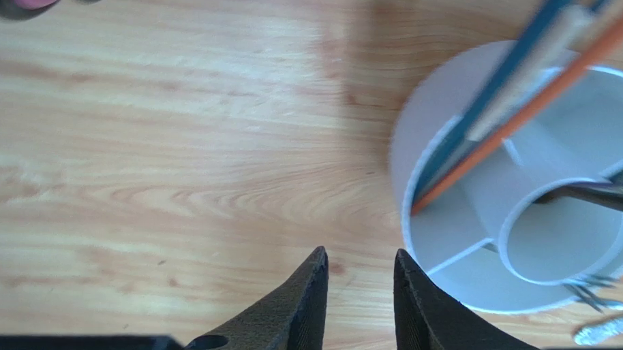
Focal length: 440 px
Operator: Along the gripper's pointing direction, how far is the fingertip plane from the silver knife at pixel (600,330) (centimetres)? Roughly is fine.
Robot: 10 cm
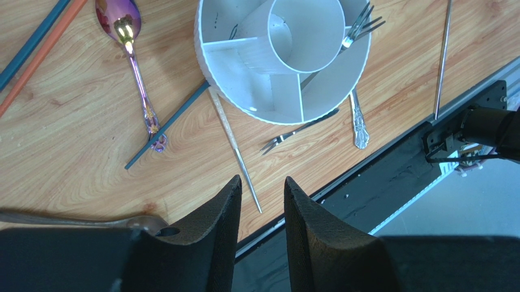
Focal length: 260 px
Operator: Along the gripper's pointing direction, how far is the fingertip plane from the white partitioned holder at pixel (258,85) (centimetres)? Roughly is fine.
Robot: 15 cm
